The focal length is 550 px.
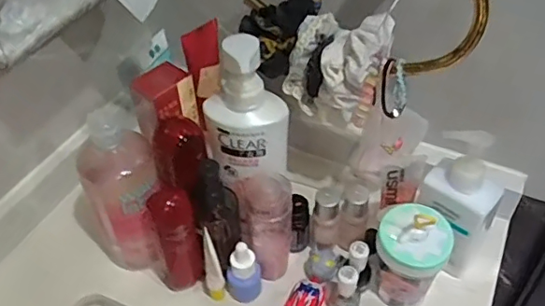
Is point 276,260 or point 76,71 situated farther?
point 76,71

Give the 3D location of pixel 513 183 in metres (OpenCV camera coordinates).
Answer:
(0.278, 0.035, 0.614)

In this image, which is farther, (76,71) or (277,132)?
(76,71)

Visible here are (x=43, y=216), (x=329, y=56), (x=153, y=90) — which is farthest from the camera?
(x=43, y=216)

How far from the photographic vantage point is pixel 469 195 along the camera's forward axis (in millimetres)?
503

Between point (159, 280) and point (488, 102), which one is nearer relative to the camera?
point (159, 280)

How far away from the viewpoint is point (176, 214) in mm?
495

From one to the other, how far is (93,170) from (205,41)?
0.684 ft

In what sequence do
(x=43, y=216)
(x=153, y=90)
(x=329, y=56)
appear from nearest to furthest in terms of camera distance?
(x=329, y=56)
(x=153, y=90)
(x=43, y=216)

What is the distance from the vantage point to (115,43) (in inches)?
26.59

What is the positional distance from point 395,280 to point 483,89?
0.271 metres

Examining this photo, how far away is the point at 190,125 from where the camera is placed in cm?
50.9

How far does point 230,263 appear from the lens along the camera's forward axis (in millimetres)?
530

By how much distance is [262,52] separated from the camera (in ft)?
1.577

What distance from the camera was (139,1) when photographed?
0.486m

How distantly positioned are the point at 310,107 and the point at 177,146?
131 mm

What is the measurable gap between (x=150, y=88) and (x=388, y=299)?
0.313m

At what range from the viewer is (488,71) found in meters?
0.609

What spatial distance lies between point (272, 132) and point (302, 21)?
0.340ft

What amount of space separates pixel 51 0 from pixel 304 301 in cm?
35.2

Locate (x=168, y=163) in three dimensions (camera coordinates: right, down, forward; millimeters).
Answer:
(-94, 10, 503)

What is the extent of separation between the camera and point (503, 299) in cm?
73.2

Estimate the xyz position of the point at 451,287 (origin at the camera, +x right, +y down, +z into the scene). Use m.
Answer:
(0.188, 0.142, 0.565)
